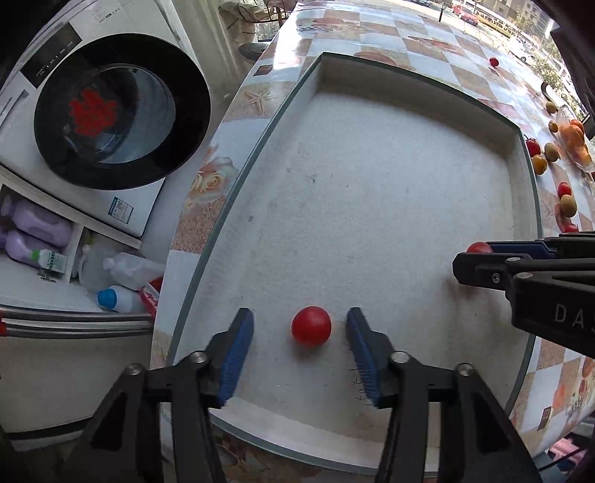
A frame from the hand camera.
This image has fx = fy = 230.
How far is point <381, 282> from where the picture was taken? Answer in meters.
~0.129 metres
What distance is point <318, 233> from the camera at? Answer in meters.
~0.141 metres
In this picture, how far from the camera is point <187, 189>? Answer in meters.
~0.809 metres
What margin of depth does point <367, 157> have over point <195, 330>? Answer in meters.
~0.030 metres
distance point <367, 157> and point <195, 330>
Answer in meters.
~0.164 metres
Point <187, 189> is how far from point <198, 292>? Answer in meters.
~0.843 metres
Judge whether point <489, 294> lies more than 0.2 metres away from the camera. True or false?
False
